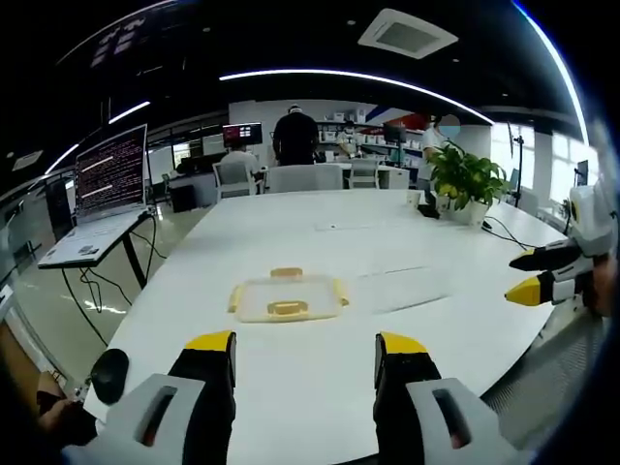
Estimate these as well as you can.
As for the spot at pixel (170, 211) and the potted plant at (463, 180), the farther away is the spot at pixel (170, 211).
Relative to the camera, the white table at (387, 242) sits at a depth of 53.8 centimeters.
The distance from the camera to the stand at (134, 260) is 54.3 centimeters.
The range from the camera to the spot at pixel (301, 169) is 122.1 centimeters.
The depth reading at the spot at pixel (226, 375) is 7.0 centimeters.
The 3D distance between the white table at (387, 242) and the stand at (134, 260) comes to 84.7 centimeters.
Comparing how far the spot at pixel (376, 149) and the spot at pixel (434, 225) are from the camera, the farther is the spot at pixel (376, 149).
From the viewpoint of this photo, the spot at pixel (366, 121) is 490.8 centimeters away.
